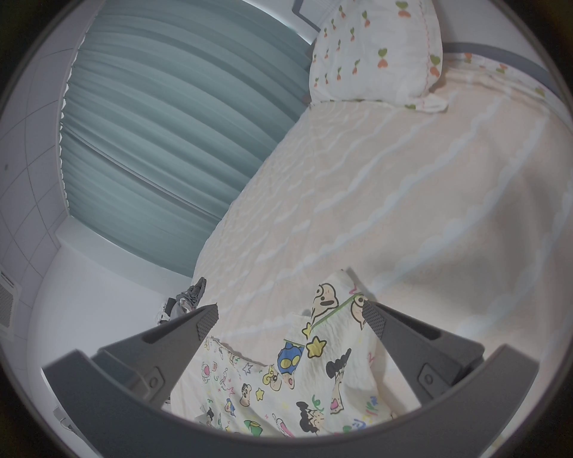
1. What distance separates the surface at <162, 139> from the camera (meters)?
0.944 meters
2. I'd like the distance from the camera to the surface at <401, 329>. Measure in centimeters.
4.9 centimeters
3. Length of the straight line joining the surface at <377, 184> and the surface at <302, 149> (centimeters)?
35.0 centimeters
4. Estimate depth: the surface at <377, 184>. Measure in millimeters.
193 millimeters
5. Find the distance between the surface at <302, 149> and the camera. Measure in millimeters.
471 millimeters
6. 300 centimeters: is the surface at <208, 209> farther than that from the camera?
no
